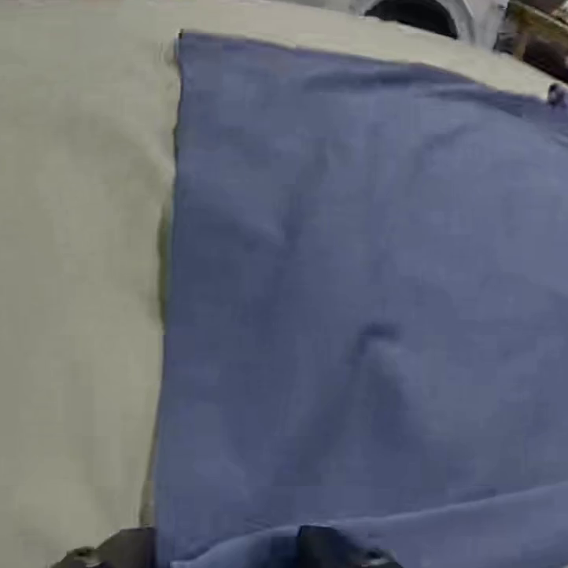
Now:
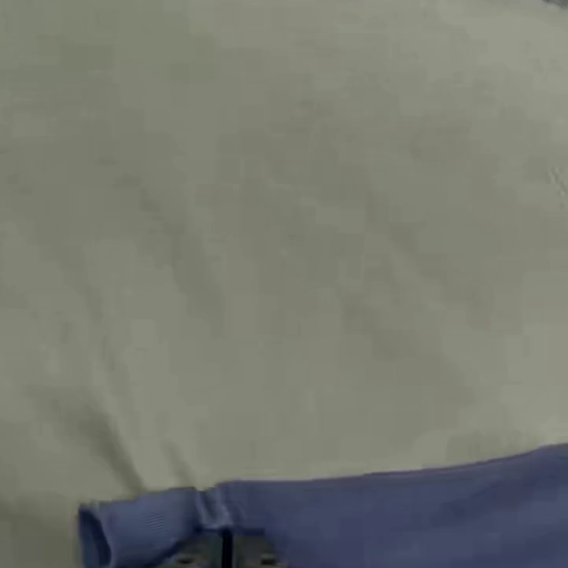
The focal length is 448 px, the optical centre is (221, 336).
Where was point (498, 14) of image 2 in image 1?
[389, 35]
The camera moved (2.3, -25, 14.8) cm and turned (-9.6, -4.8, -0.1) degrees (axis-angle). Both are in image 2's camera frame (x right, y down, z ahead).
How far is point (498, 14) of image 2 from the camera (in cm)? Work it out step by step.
Same point in image 1: (389, 35)
Lens distortion: too large to triangulate
Estimated depth ≈ 36.2 cm
